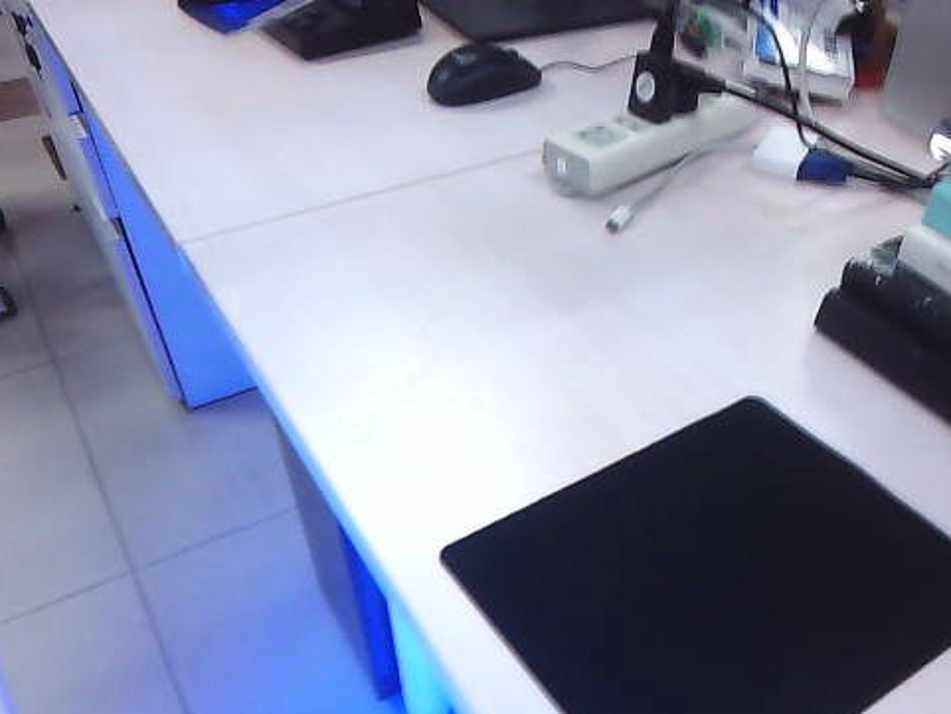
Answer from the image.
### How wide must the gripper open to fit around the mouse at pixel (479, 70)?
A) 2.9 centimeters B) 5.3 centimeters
B)

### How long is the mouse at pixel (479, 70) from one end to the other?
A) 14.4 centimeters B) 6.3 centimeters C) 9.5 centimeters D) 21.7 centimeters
C)

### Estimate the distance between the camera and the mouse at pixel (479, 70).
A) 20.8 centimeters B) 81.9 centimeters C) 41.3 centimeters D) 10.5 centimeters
B)

